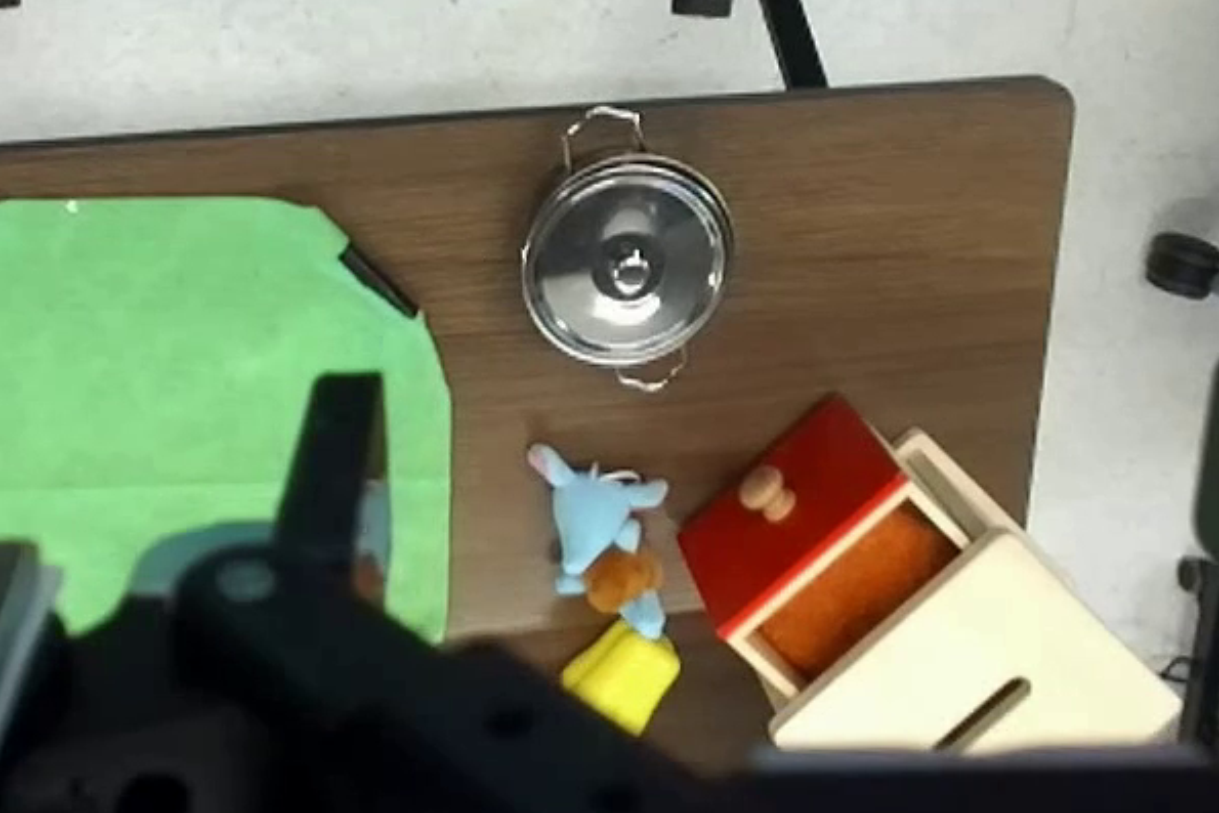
1. Relative to the steel pot at [634, 240], where is the blue plush toy at [597, 502] along the camera's left/right, up/down and forward/back axes? Give it in mm. Use signs: + is left and down and forward.
[+15, +125, +52]
2. Looking at this image, is the steel pot at [634, 240] narrow enough for a gripper whose fingers open to 70 mm? Answer yes or no.
No.
